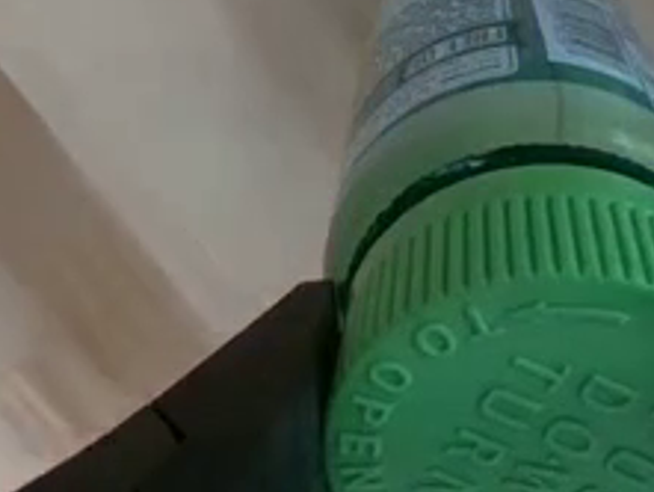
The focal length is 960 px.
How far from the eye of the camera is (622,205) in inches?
3.29

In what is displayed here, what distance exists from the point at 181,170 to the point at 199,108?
1.3 cm

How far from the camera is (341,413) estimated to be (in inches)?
3.37

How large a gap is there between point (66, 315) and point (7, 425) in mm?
38

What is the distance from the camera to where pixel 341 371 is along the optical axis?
0.280 feet

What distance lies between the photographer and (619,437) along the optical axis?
0.08 m

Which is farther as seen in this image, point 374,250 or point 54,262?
point 54,262

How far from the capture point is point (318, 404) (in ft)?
0.29

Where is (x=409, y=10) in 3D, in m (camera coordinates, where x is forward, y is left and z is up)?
(0.141, -0.013, 0.035)

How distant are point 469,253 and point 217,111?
11.3 centimetres

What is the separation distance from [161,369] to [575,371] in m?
0.20

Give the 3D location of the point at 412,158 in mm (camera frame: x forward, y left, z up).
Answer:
(98, -9, 9)

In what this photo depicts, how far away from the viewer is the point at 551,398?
83mm

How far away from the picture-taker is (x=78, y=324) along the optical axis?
0.26m

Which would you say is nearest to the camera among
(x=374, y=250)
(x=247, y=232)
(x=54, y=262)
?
(x=374, y=250)

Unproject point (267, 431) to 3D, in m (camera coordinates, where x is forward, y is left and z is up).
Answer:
(0.075, 0.004, -0.014)

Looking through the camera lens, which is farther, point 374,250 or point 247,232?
point 247,232

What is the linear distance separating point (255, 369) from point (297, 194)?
114mm

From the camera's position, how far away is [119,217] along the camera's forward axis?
0.20 metres

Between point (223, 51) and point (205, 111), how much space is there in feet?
0.04

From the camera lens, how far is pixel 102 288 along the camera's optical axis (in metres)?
0.25

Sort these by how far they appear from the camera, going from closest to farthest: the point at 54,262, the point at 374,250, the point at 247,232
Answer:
the point at 374,250 → the point at 247,232 → the point at 54,262
